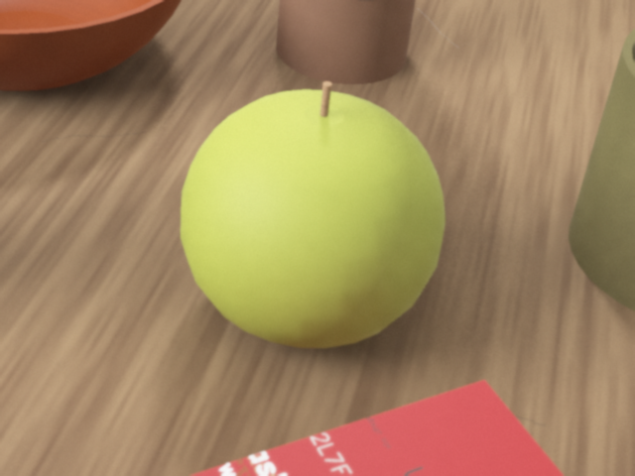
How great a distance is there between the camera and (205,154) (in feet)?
1.022

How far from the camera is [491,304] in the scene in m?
0.362

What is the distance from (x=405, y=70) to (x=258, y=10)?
0.083m

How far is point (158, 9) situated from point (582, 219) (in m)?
0.179

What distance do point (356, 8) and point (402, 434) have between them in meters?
0.253

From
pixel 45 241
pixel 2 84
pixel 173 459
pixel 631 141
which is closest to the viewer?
pixel 173 459

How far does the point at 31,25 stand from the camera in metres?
0.477

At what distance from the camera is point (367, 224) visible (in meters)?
0.292

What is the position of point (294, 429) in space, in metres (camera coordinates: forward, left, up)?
(0.310, 0.007, -0.055)

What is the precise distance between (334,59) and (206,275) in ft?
0.595

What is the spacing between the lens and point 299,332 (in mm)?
306

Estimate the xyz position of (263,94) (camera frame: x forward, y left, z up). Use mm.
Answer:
(456, 23, 61)

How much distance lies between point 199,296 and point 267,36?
18.5 centimetres

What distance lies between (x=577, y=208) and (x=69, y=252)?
17.9cm

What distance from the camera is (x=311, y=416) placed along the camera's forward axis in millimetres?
315

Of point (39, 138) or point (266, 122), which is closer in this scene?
point (266, 122)

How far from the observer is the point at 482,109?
1.519 feet

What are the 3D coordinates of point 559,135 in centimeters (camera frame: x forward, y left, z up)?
(45.2, -10.2, 4.3)

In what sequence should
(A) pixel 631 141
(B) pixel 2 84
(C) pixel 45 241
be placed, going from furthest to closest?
(B) pixel 2 84
(C) pixel 45 241
(A) pixel 631 141

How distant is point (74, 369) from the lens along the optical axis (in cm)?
32.1

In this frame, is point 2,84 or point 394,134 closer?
point 394,134

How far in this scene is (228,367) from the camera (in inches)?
12.90
